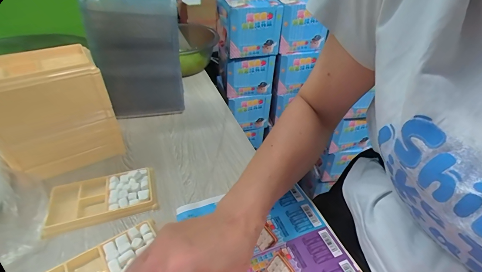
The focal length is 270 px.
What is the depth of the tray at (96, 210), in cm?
35.5
